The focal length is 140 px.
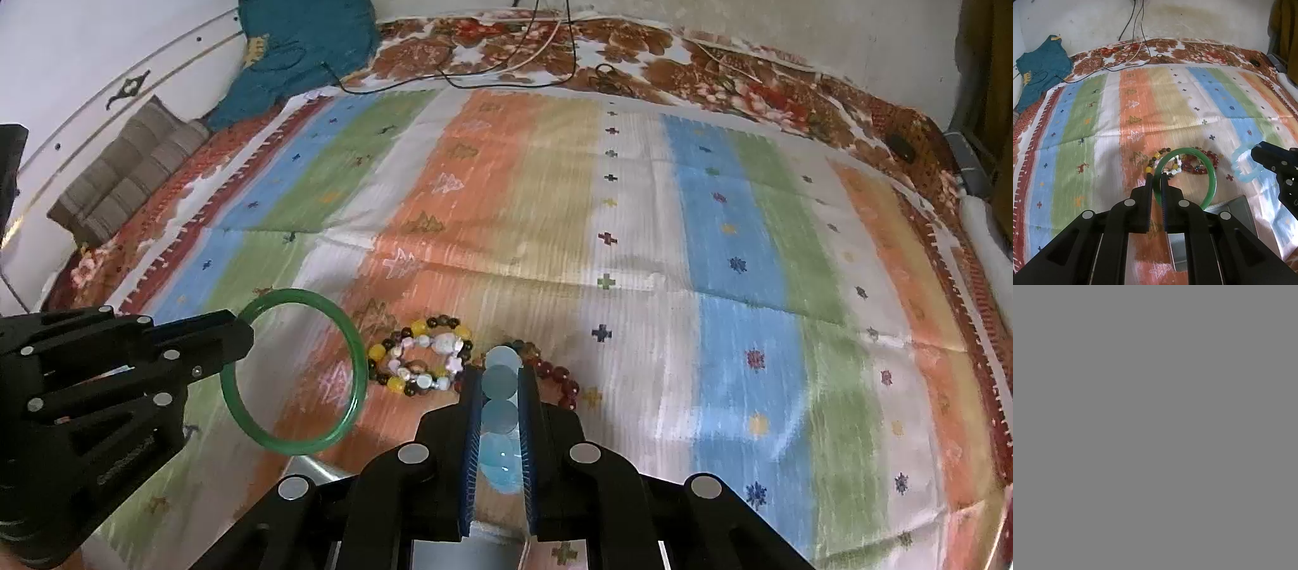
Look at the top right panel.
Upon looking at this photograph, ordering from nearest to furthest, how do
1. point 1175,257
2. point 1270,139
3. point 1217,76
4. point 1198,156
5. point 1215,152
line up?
point 1198,156 < point 1175,257 < point 1215,152 < point 1270,139 < point 1217,76

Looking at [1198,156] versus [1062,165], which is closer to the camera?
[1198,156]

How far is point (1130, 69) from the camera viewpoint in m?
0.57

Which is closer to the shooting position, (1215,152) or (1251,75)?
(1215,152)

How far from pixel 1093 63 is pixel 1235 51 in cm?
103.5

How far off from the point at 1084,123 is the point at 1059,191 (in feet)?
0.70

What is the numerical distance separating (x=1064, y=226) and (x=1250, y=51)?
1.48 m

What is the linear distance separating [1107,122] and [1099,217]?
13.17 inches

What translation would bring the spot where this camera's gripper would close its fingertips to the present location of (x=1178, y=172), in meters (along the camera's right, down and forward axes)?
(0.049, 0.028, 0.151)

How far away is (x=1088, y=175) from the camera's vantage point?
0.27 metres

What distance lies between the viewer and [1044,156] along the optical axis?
0.30 m

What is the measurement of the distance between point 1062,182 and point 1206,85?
59.0 centimetres

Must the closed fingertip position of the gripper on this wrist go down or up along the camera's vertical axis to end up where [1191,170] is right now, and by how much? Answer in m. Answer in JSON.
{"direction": "down", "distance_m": 0.025}

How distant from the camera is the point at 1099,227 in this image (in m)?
0.06

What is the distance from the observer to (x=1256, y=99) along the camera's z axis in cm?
46.4

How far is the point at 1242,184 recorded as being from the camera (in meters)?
0.25

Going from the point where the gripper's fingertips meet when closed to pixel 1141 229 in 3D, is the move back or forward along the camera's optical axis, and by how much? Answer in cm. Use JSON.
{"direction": "back", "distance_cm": 6.7}

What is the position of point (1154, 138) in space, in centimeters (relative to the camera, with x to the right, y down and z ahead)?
(-0.1, -1.0, 33.3)

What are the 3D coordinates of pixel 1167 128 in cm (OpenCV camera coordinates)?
(3.0, -3.7, 35.3)

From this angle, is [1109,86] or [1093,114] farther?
[1109,86]

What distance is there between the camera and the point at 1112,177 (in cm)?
27.0

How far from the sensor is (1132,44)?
2.385 feet

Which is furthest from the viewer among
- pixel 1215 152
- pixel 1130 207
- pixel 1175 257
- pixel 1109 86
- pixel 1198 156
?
pixel 1109 86

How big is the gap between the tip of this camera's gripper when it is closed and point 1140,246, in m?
0.16

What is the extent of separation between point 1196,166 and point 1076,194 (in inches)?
10.76

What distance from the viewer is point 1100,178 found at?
0.27 metres

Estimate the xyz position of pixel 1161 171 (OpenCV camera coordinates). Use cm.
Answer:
(0.6, 2.8, 12.7)
